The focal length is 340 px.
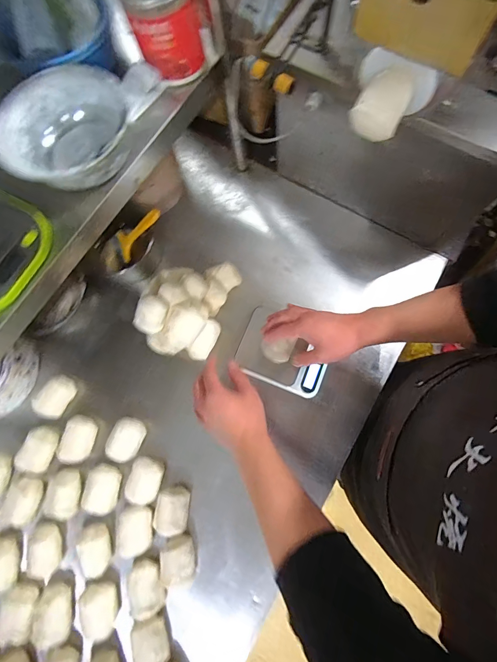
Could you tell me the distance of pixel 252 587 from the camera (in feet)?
2.057

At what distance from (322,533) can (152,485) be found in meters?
0.376

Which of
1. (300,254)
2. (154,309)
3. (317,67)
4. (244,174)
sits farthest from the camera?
(300,254)

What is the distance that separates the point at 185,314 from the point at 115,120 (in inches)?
12.68

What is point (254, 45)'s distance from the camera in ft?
1.843

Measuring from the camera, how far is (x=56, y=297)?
2.340ft

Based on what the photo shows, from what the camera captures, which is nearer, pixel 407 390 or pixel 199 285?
pixel 407 390

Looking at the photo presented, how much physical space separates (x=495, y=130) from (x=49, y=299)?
822 mm

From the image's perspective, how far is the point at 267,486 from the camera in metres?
0.413

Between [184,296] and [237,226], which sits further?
[237,226]

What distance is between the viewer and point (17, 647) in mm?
672

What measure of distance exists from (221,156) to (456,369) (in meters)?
0.722

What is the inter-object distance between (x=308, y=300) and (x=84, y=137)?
0.777 m

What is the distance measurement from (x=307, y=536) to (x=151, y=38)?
62.1 cm

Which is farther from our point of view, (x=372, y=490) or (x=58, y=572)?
(x=58, y=572)

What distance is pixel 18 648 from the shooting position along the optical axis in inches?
26.56

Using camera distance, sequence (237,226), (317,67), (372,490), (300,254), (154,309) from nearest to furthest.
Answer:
(317,67)
(372,490)
(154,309)
(237,226)
(300,254)

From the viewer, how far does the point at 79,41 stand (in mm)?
448

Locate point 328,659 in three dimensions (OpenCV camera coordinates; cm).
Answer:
(6.7, 26.8, 30.4)

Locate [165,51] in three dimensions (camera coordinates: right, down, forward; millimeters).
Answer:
(-111, -376, 421)

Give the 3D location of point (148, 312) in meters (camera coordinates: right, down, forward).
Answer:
(-0.182, -0.038, 0.628)

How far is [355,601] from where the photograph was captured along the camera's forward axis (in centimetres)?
34.1

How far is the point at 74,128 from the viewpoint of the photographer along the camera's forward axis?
1.504 ft
